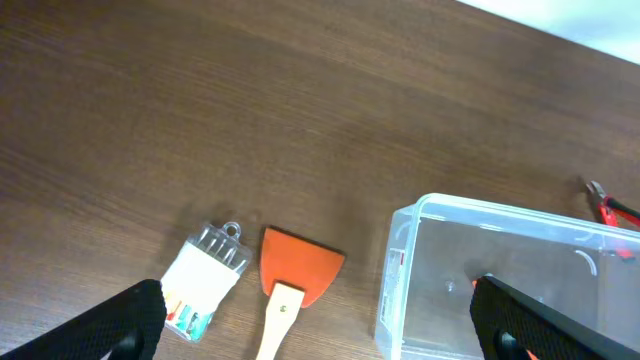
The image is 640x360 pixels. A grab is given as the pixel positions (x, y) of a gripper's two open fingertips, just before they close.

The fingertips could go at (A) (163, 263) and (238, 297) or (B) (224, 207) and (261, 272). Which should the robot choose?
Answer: A

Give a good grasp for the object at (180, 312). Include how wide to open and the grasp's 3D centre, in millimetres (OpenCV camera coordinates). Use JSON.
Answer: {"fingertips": [[168, 257], [234, 299]], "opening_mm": 85, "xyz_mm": [-131, 108, 355]}

